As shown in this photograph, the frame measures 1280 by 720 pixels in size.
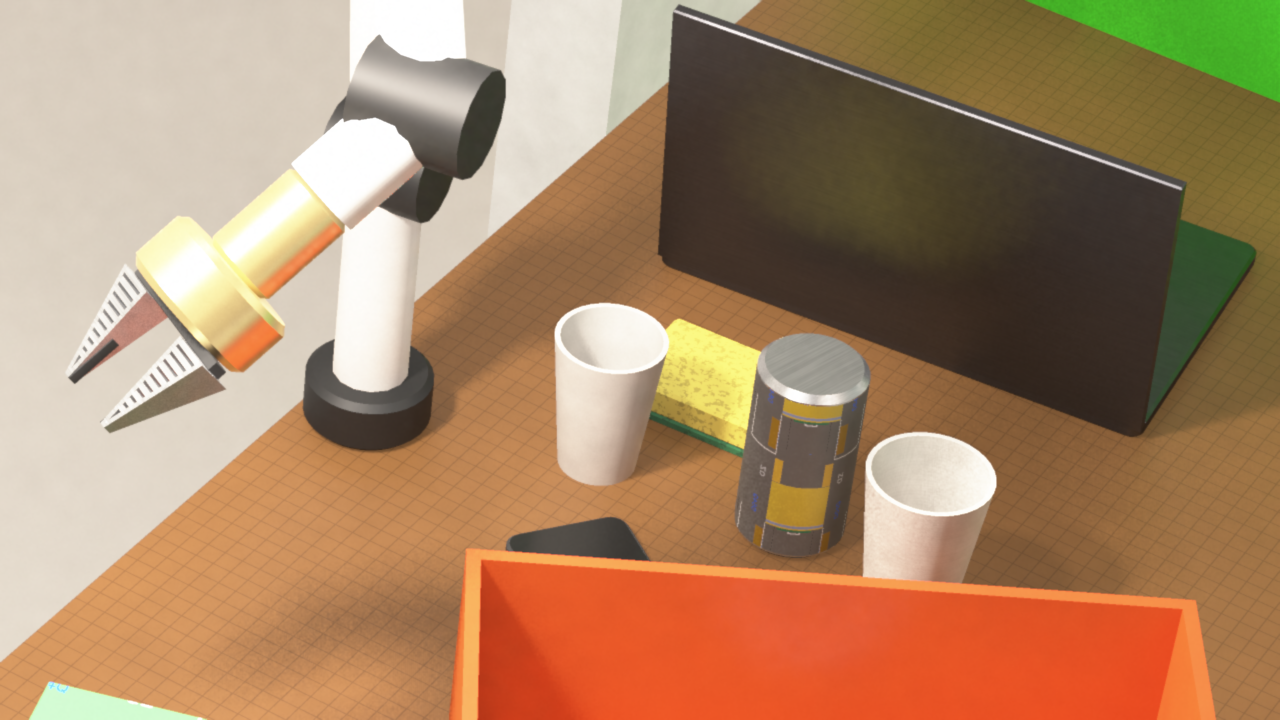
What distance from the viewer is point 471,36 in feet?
14.994

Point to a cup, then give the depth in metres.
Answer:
(605,389), 2.629 metres

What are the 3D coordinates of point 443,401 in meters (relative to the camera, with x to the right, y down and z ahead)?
(-0.119, 0.025, 2.733)

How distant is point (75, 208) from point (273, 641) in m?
1.781

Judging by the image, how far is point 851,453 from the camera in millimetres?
2615

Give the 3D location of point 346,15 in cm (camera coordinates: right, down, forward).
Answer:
(-29.8, -34.9, 457.7)

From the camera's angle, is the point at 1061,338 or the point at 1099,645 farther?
the point at 1061,338

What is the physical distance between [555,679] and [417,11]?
0.416 m

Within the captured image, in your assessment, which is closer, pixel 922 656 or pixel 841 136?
pixel 922 656

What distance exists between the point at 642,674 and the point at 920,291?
39.8 cm

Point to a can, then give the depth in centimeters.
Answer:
(801, 445), 259.4 centimeters

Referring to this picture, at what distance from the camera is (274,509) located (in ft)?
8.649

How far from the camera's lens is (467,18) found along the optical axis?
459.5 cm

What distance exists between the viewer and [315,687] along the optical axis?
99.14 inches

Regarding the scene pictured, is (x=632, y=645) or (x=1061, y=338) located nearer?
(x=632, y=645)

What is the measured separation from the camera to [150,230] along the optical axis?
425.4 centimetres

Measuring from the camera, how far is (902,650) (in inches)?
97.57

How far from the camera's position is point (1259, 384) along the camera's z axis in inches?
111.50

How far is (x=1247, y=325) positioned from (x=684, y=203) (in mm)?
373
